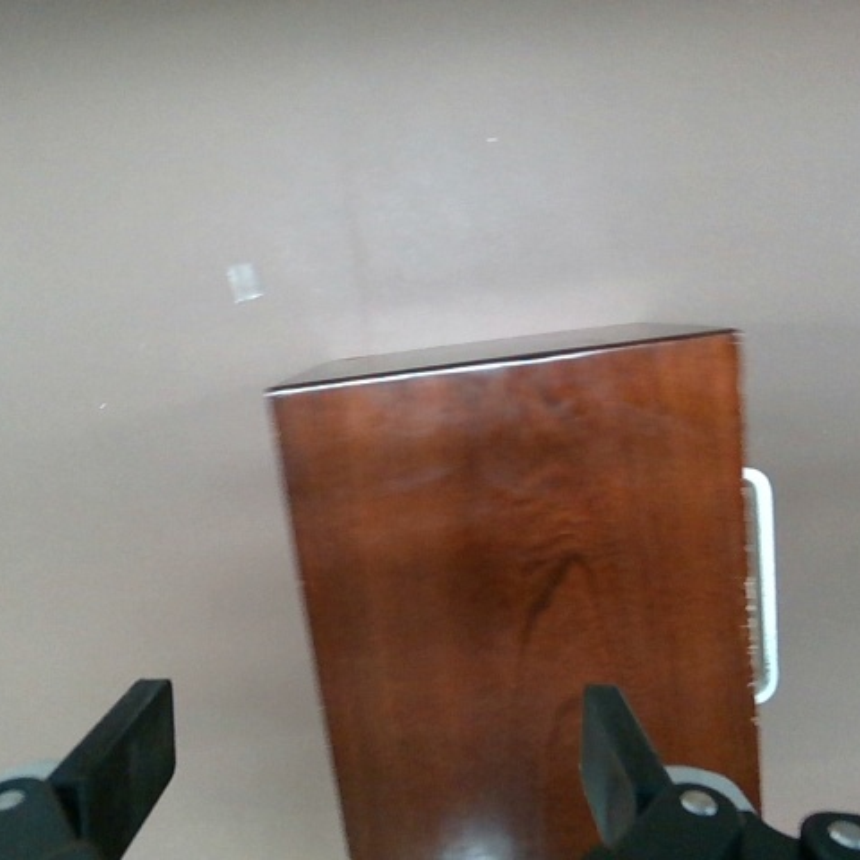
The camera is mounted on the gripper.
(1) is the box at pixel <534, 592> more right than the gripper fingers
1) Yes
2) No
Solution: 1)
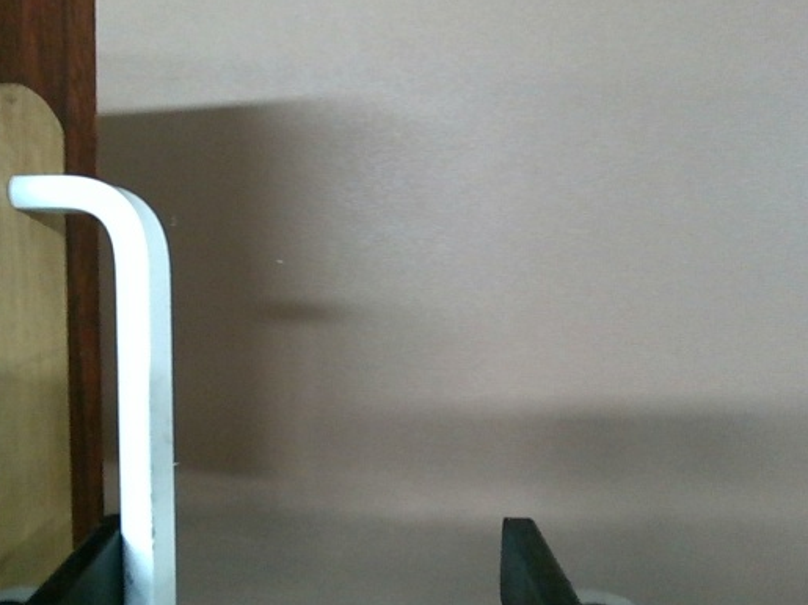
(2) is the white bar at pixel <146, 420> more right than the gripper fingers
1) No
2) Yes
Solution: 1)
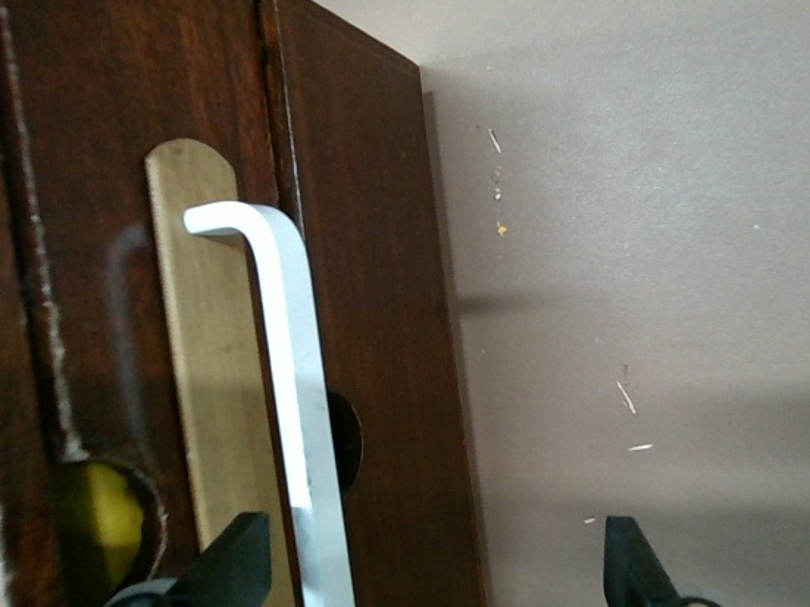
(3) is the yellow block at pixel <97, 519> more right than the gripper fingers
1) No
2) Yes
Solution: 1)
